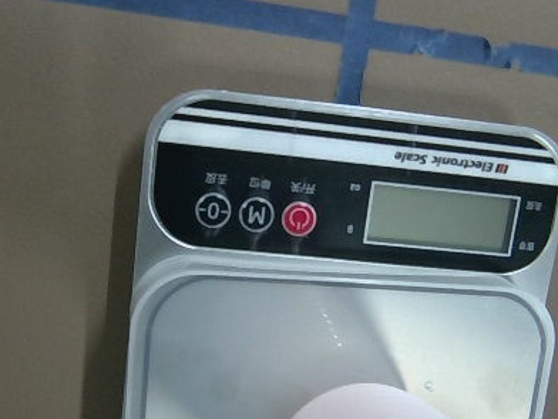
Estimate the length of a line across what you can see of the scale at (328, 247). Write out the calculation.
Actual span ≈ 14.2 cm
Edge pixels: (130, 335), (549, 369)
Span in the image = √((549 − 130)² + (369 − 335)²) = 420 px
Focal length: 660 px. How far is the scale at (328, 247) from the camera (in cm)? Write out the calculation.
Distance = focal length × actual span / span in the image = 660 × 14.2 / 420 = 22.3 cm
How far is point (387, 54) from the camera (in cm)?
23.5
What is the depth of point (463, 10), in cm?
23.6
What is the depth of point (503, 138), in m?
0.227
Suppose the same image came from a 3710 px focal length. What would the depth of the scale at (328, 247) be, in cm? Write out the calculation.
Distance = focal length × actual span / span in the image = 3710 × 14.2 / 420 = 125.4 cm
